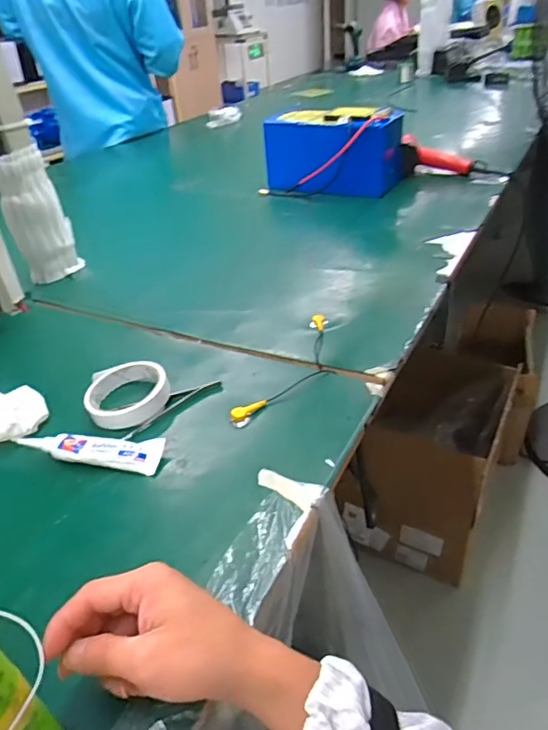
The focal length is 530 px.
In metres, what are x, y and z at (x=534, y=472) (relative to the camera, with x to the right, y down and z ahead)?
(0.672, 0.279, 1.341)

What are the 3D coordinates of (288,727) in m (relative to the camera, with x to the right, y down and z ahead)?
(0.009, 0.217, 0.313)

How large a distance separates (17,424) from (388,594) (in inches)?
37.07

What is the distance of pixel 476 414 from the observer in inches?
46.76

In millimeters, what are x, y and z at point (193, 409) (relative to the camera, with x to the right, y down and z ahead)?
(-86, 49, 574)

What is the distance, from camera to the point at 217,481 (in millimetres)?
493

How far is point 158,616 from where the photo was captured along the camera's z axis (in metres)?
0.314

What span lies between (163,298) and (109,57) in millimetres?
1092

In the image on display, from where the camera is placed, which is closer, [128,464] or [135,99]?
[128,464]

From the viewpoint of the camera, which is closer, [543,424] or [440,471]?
[440,471]

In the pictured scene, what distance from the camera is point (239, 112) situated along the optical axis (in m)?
1.805

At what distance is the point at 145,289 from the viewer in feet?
2.716

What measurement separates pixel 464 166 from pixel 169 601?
3.558 ft

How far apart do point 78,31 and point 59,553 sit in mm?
1529

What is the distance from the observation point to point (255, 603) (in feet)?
1.266

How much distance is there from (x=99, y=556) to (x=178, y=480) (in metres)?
0.094

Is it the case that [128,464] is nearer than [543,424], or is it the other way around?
[128,464]

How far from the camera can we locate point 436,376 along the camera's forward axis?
1401mm

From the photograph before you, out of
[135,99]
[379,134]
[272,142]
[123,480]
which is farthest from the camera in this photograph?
[135,99]

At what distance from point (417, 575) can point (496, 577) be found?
170 millimetres

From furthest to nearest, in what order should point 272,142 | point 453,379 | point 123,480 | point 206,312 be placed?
point 453,379
point 272,142
point 206,312
point 123,480

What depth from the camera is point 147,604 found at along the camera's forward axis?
32.0cm

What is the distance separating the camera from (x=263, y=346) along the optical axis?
66.9 centimetres
